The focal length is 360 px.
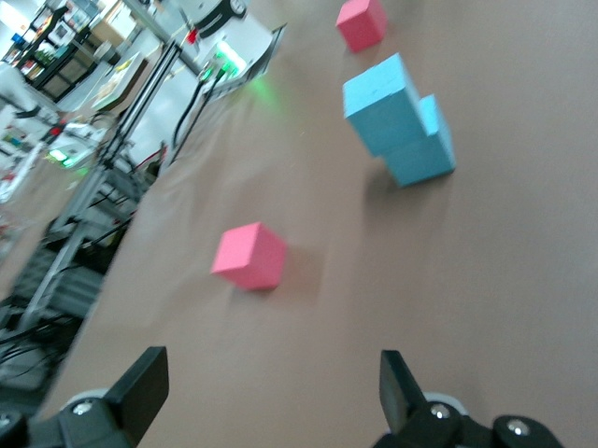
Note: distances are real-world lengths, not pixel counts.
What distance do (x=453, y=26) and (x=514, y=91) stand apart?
182 millimetres

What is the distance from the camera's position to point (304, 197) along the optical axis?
0.503m

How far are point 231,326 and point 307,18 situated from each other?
720 millimetres

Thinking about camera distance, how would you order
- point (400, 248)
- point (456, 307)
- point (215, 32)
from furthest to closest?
1. point (215, 32)
2. point (400, 248)
3. point (456, 307)

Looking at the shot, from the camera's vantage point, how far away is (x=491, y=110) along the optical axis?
396 millimetres

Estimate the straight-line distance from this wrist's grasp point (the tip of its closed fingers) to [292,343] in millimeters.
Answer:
229

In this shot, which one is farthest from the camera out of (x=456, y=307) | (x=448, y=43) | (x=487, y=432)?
(x=448, y=43)

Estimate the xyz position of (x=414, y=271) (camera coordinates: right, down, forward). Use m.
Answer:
(0.108, 0.044, 0.345)

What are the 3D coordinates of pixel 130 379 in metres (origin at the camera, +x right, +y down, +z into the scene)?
(-0.058, 0.052, 0.121)

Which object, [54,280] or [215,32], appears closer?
[215,32]

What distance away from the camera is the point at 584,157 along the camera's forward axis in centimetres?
31.3

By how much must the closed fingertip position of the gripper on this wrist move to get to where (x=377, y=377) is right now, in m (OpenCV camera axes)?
(0.077, 0.073, 0.150)

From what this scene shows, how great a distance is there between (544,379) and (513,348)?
0.086 feet

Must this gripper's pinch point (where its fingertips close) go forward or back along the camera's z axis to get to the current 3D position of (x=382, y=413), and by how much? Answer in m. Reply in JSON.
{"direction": "forward", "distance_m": 0.131}

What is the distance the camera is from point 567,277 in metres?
0.270

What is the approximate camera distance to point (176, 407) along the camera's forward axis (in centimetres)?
43.4

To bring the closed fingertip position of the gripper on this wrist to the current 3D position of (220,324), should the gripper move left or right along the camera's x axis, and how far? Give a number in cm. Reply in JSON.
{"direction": "left", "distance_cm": 9.3}

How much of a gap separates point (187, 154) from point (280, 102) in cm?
26.7

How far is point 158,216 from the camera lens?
0.740m

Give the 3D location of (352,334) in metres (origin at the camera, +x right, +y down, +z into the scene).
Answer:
(0.050, 0.105, 0.348)

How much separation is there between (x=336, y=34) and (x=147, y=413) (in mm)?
738

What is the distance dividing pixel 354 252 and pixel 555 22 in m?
0.348

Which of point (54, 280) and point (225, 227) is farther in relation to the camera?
point (54, 280)

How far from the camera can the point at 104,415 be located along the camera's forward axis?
0.337 ft

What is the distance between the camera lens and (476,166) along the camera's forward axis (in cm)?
37.2

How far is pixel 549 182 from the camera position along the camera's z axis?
31.9cm

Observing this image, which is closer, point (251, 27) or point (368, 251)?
point (368, 251)
